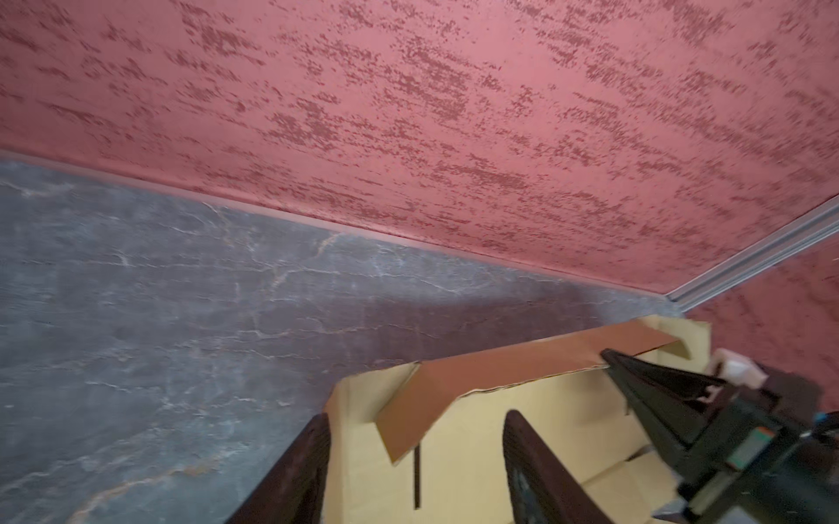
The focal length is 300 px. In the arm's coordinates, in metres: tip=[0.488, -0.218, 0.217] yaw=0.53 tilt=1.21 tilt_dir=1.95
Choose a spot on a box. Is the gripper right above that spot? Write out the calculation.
Box: pixel (438, 405)
Spot straight below the gripper: (326, 490)
Gap right in the picture ≈ 0.037 m
Gap up in the picture ≈ 0.027 m
Picture right, in the arm's axes = (cos(yaw), sin(yaw)) = (cos(0.53), sin(0.53)) = (0.863, 0.506)
Picture up, in the arm's axes = (-sin(yaw), cos(yaw)) = (-0.506, 0.863)
Move = gap right × picture right + gap up × picture up = 0.037 × (0.863, 0.506) + 0.027 × (-0.506, 0.863) = (0.018, 0.042) m
Goal = tip + move = (0.488, -0.218) + (0.018, 0.042) = (0.506, -0.176) m
Length of the move = √(0.018² + 0.042²) = 0.046 m
Lined up (within 0.02 m)? 0.046 ≥ 0.02, so no
